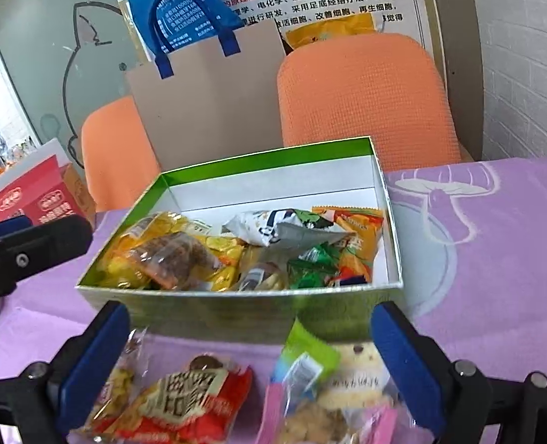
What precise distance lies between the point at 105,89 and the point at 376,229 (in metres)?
1.202

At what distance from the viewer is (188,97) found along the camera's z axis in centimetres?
70.9

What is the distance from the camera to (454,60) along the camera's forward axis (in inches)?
28.80

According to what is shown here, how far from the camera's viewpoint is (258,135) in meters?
0.752

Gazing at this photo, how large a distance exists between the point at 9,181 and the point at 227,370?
1.695 feet

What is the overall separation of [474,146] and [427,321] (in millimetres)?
948

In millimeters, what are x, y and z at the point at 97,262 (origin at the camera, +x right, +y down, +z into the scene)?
(-175, 41, 271)

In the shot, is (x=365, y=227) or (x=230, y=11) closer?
(x=365, y=227)

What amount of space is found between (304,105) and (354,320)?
499 mm

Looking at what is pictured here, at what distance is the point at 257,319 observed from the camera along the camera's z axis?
0.209 m

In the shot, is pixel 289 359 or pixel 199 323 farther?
pixel 199 323

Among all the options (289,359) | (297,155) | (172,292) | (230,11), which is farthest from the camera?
(230,11)

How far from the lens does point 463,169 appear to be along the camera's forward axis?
1.098 ft

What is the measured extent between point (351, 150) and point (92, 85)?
1.174 meters

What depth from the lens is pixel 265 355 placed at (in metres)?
0.227

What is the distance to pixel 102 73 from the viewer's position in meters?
0.979

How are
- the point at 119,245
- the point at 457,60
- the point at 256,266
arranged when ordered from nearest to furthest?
the point at 256,266
the point at 119,245
the point at 457,60

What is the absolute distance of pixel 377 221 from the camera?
275mm

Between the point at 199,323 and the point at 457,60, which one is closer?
the point at 199,323

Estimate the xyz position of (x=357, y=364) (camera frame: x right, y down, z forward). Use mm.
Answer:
(58, 95, 187)

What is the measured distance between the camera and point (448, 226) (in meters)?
0.277

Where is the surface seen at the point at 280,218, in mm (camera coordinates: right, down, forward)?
(5, -3, 246)

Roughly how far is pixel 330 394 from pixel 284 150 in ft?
0.857
